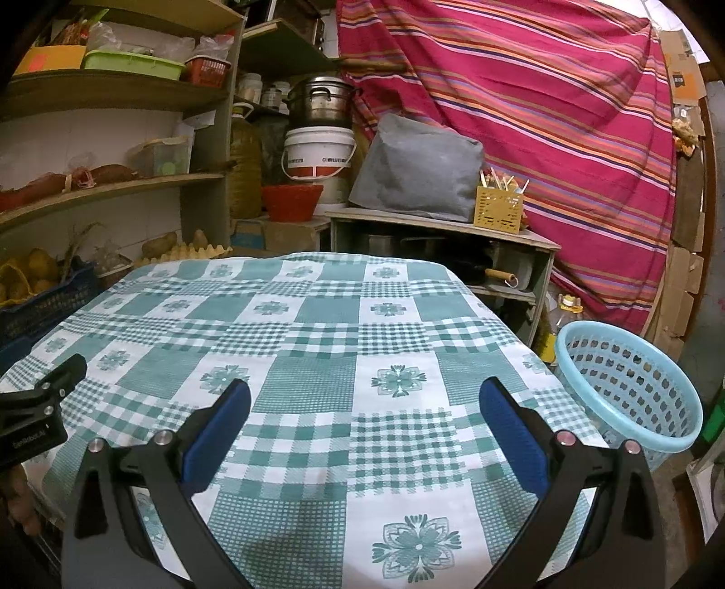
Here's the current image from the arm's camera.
### Please tell me the depth of the striped pink curtain at (566, 113) as seen from the camera. Give it in cm.
79

### please estimate depth for the low cabinet at (444, 236)
Give it in cm.
99

### What's the depth to the white bucket at (319, 153) in cm?
98

### What's the camera's distance to point (364, 148) in cm?
113

### Does point (339, 501) appear closer to the camera than point (398, 331) in this picture?
Yes.

